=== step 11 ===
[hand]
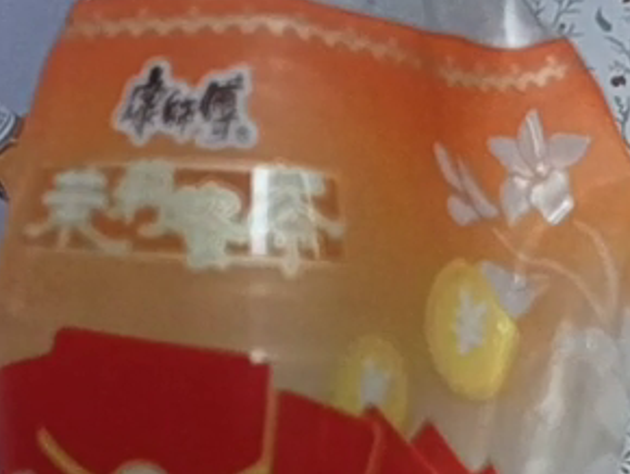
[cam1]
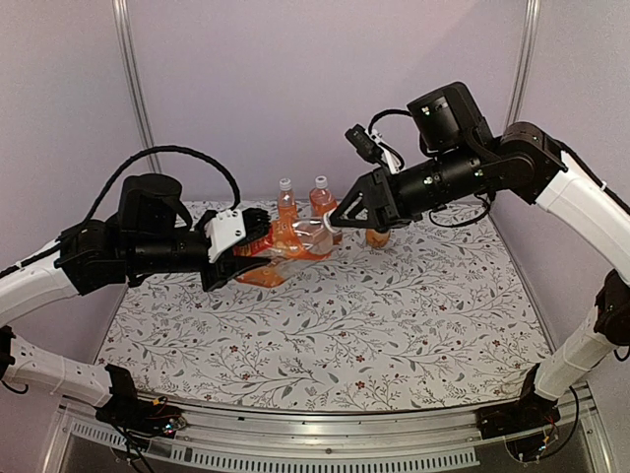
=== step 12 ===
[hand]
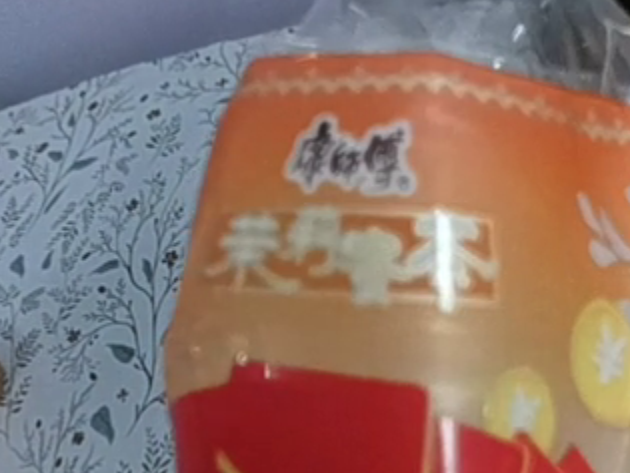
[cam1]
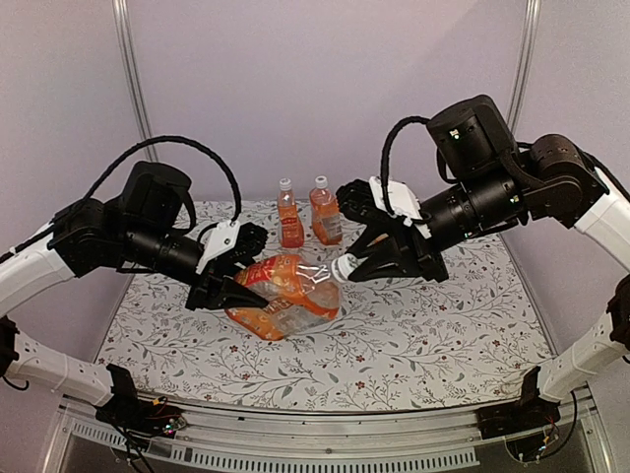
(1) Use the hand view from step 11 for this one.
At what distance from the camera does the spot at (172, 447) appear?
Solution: 42 millimeters
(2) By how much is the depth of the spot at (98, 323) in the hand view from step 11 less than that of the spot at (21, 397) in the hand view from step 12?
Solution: 491 millimeters
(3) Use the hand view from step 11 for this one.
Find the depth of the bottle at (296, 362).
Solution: 43 millimeters
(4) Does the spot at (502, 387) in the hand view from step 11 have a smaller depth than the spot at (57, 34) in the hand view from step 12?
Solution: yes
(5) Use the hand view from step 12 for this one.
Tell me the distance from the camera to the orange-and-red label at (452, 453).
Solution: 40 millimeters
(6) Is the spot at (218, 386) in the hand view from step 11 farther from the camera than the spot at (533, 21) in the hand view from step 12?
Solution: no
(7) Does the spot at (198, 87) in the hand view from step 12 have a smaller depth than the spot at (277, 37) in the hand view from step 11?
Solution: no
